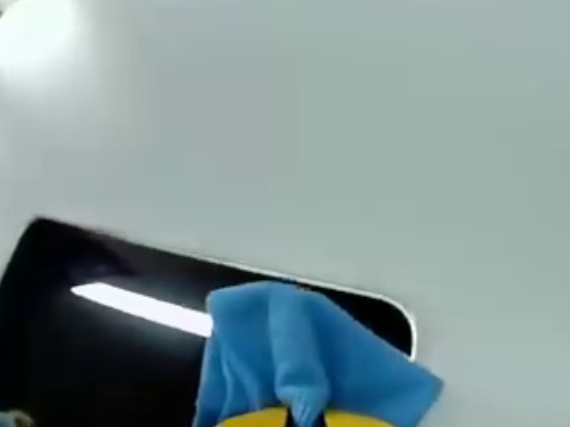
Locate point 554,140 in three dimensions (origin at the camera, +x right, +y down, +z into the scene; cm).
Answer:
(14.9, -4.4, 16.9)

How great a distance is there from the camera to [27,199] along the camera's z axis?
0.22 m

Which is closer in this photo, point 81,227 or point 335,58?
point 81,227

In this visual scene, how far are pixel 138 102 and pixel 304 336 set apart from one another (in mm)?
201

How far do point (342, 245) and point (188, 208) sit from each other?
0.08 meters

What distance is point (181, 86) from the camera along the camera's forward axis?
0.785 feet

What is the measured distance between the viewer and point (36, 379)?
0.15 meters

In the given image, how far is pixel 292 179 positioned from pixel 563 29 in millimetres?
266

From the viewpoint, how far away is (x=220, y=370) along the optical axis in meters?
0.13

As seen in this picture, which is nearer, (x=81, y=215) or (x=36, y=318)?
(x=36, y=318)

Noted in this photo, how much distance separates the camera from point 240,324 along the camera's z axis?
5.05 inches

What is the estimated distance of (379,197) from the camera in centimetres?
16.9

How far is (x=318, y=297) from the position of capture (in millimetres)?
129

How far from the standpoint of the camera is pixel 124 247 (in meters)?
0.17

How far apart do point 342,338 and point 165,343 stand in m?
0.08

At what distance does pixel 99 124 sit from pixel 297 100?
0.462ft

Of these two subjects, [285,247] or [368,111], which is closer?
[285,247]

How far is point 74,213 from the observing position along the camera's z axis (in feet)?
0.66

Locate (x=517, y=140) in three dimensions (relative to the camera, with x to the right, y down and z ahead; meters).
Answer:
(0.124, -0.042, 0.172)

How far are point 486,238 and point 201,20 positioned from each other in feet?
0.90

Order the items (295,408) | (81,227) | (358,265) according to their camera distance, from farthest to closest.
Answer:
(81,227) → (358,265) → (295,408)

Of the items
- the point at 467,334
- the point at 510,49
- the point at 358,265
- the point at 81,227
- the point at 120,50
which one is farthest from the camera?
the point at 120,50

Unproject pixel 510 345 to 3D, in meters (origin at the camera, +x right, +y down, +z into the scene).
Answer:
(0.090, 0.051, 0.125)
